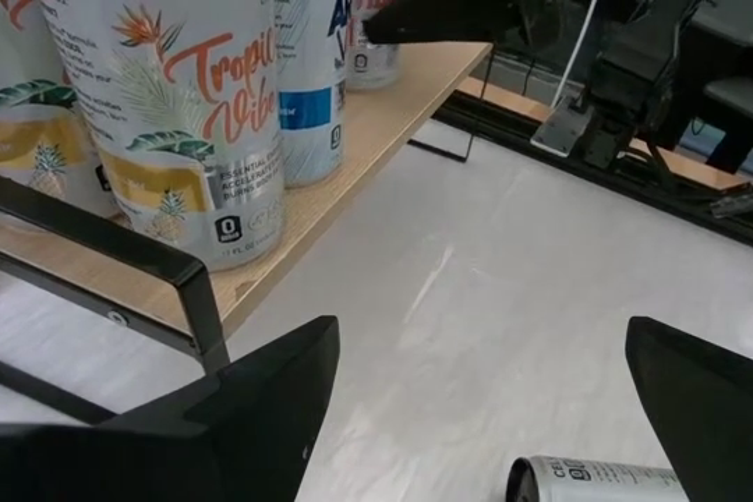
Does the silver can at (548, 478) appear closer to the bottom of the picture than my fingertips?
Yes.

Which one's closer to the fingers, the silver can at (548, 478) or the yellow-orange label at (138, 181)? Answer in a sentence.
The hand is nearer to either the silver can at (548, 478) or the yellow-orange label at (138, 181), and that one is the yellow-orange label.

